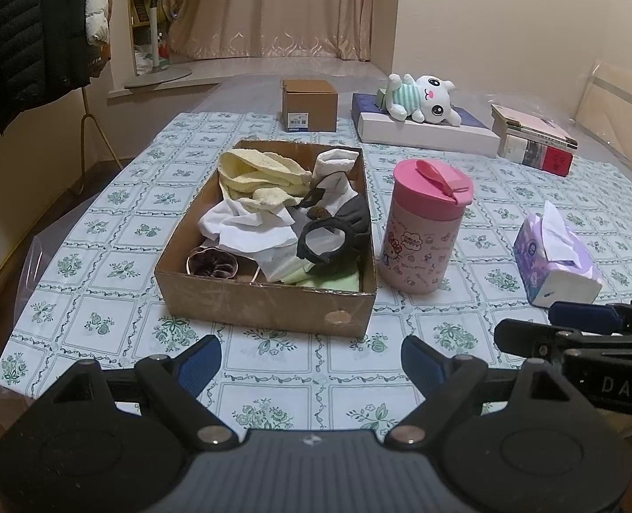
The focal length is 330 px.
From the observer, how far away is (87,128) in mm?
1317

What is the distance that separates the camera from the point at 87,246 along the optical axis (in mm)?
405

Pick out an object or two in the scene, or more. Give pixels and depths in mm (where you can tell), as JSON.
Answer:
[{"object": "pale yellow cloth", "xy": [258, 175], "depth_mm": 458}, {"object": "open cardboard box", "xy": [267, 298], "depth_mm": 300}, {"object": "dark scrunchie", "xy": [212, 263], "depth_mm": 363}, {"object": "small brown carton", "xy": [309, 104], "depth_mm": 723}, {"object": "white cloth", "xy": [250, 228], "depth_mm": 396}, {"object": "green cloth", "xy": [338, 283]}]

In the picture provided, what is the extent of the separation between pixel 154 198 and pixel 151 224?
0.078 m

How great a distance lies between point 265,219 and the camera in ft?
1.325

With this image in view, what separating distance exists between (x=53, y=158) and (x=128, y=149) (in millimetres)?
504

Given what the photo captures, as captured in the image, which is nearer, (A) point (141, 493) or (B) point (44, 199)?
(A) point (141, 493)

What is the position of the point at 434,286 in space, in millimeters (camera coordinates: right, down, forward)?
(145, 37, 385)

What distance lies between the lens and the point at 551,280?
0.333 m

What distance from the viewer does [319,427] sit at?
0.259 m

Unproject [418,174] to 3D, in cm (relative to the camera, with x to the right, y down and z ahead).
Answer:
(11.1, -8.9, 33.8)

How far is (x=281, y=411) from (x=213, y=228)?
0.219 m

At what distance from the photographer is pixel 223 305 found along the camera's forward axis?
31.2 centimetres

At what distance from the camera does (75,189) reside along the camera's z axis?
140.3 centimetres

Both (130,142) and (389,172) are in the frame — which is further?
(130,142)

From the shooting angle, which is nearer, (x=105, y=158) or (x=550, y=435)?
(x=550, y=435)

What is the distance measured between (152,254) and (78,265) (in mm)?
116

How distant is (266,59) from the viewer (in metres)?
1.847
